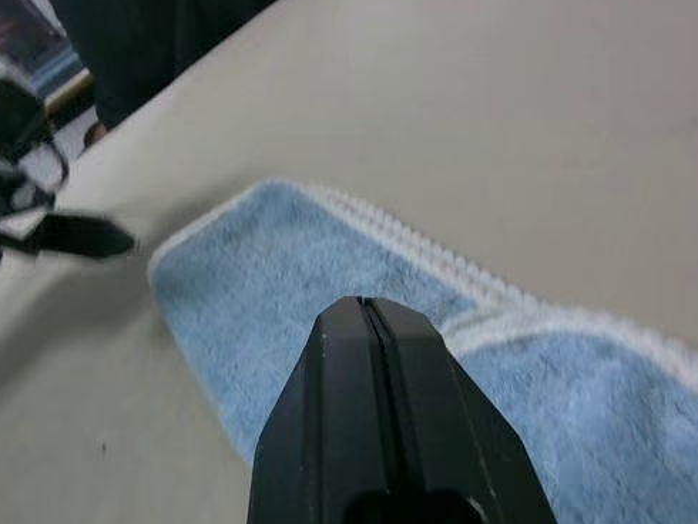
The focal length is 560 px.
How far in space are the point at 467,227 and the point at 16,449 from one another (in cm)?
24.6

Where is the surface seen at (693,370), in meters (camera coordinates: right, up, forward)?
(0.090, -0.028, 0.155)

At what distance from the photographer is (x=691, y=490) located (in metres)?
0.135

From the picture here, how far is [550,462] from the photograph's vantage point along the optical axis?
0.153 metres

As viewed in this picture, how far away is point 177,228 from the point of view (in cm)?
35.7

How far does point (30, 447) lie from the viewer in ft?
0.883

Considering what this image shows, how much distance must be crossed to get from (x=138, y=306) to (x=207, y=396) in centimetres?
10.1

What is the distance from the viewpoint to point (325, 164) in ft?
1.099

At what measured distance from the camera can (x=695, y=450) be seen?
139 mm

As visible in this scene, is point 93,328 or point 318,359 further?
point 93,328

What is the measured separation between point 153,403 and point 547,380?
0.172 m

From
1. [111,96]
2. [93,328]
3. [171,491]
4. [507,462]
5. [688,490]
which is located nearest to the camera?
[507,462]

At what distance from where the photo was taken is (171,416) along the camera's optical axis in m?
0.243

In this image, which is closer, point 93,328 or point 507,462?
point 507,462

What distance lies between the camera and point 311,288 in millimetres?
257

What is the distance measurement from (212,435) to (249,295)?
0.073m

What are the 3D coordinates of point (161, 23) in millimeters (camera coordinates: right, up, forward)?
(-268, 342, 783)

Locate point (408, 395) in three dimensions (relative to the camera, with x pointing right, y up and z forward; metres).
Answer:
(0.007, -0.016, 0.068)

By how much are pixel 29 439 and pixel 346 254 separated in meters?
0.187

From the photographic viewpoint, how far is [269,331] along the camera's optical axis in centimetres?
25.0

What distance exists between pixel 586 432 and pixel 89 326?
10.89 inches

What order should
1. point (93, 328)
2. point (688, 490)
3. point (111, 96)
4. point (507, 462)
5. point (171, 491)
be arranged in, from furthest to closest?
point (111, 96)
point (93, 328)
point (171, 491)
point (688, 490)
point (507, 462)

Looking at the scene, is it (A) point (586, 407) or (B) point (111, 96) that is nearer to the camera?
(A) point (586, 407)
